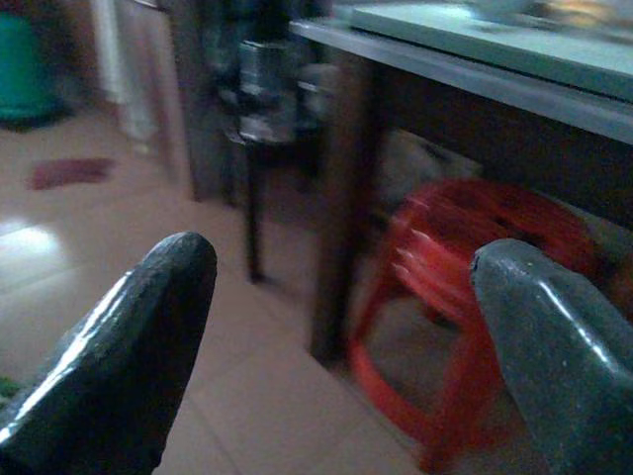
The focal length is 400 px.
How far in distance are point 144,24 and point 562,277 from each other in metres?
1.34

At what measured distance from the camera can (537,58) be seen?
389mm

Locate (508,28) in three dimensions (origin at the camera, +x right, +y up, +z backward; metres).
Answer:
(0.234, 0.249, -0.495)

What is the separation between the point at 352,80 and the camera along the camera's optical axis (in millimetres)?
543

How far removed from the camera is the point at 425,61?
427mm

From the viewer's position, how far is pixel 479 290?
0.10m

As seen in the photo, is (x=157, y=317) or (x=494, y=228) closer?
(x=157, y=317)

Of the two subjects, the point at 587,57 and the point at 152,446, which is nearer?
the point at 152,446

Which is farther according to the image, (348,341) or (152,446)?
(348,341)

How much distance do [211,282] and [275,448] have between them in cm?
79.2

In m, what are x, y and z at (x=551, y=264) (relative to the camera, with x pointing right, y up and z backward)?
(0.046, -0.007, -0.080)

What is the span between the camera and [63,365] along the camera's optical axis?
0.184 feet

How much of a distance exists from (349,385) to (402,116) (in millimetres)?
607

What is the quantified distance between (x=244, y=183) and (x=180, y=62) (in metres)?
0.46

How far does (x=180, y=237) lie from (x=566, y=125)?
39.0 centimetres

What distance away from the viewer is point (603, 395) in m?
0.06

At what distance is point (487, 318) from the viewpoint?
0.10m

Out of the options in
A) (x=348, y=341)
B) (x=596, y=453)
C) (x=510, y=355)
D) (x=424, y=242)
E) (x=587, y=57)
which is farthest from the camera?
(x=348, y=341)

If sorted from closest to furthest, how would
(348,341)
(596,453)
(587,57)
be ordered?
(596,453) < (587,57) < (348,341)

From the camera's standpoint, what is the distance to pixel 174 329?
0.244 feet

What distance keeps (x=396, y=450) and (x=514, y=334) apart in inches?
32.73

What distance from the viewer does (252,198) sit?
0.95 meters

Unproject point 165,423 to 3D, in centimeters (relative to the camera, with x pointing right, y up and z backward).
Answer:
(-2.8, -3.5, -7.4)
